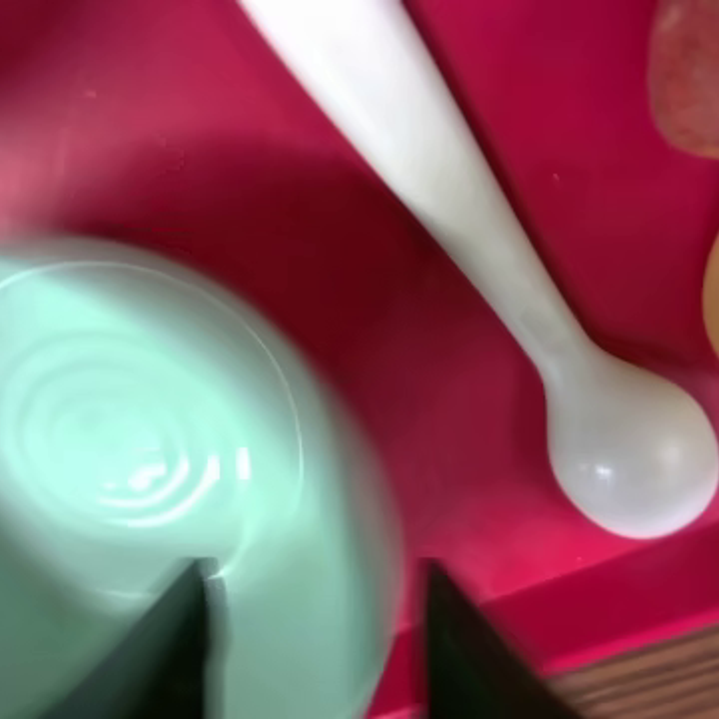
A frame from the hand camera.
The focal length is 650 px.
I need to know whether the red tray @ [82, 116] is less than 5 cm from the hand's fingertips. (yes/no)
No.

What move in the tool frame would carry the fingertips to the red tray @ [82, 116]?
Left 4.4 cm, up 6.0 cm, forward 6.0 cm.

